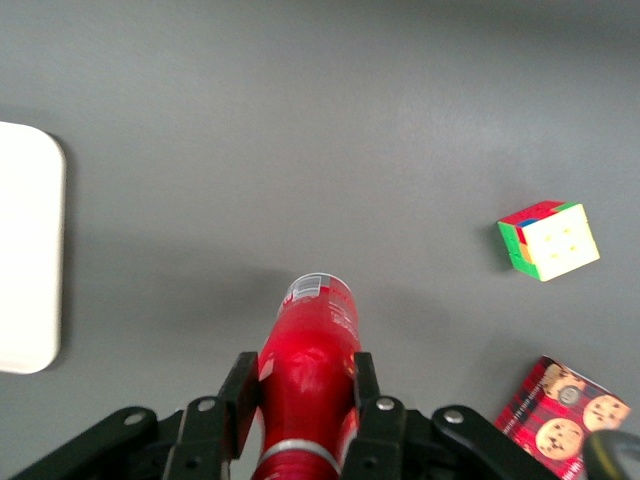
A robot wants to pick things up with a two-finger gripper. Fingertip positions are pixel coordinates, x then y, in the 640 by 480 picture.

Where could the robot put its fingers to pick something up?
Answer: [[520, 276], [566, 197]]

